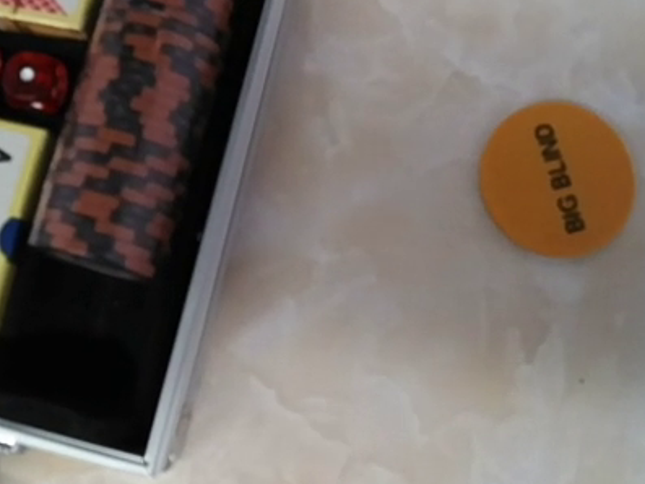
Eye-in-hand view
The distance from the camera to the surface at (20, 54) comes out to 24 centimetres.
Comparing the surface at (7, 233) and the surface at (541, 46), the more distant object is the surface at (541, 46).
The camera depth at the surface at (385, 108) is 26 centimetres.
